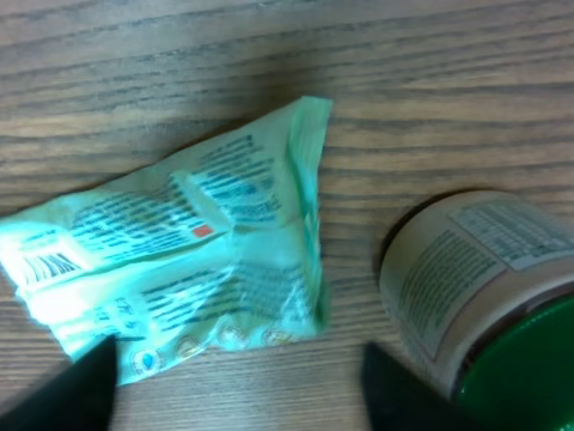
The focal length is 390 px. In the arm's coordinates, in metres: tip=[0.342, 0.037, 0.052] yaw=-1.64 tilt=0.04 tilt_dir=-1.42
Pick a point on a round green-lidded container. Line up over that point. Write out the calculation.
Round green-lidded container: at (545, 382)
Going straight down, the gripper lands at: (239, 285)
Error right in the picture ≈ 0.061 m
Error up in the picture ≈ 0.007 m, after correcting for the viewing angle (in raw pixels, the point is below the landing spot)
Picture right, in the arm's axes = (cos(yaw), sin(yaw)) = (cos(-1.64), sin(-1.64)) = (-0.069, -0.998)
Picture up, in the arm's axes = (-sin(yaw), cos(yaw)) = (0.998, -0.069)
Move = error right × picture right + error up × picture up = 0.061 × (-0.069, -0.998) + 0.007 × (0.998, -0.069) = (0.003, -0.061) m
Target = tip + move = (0.342, 0.037) + (0.003, -0.061) = (0.345, -0.024) m
Length of the move = √(0.003² + (-0.061)²) = 0.061 m
Lined up before moving (within 0.02 m)? 0.061 ≥ 0.02, so no
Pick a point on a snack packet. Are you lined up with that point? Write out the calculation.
Snack packet: at (165, 259)
Going straight down, the gripper lands at: (239, 285)
Error right in the picture ≈ -0.023 m
Error up in the picture ≈ 0.006 m
Picture right, in the arm's axes = (cos(yaw), sin(yaw)) = (cos(-1.64), sin(-1.64)) = (-0.069, -0.998)
Picture up, in the arm's axes = (-sin(yaw), cos(yaw)) = (0.998, -0.069)
Move = error right × picture right + error up × picture up = -0.023 × (-0.069, -0.998) + 0.006 × (0.998, -0.069) = (0.008, 0.023) m
Target = tip + move = (0.342, 0.037) + (0.008, 0.023) = (0.350, 0.060) m
Length of the move = √(0.008² + 0.023²) = 0.024 m
Lined up (within 0.02 m)? 0.024 ≥ 0.02, so no
